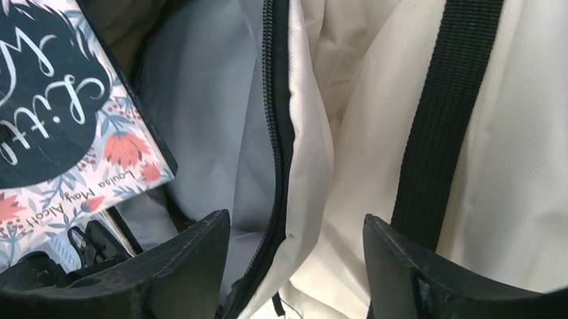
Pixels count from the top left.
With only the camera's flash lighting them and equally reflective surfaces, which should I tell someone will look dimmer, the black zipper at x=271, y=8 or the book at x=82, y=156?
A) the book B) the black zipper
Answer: A
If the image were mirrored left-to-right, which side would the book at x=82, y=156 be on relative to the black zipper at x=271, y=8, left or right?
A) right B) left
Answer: A
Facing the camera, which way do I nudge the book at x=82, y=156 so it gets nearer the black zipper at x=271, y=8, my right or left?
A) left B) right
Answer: A
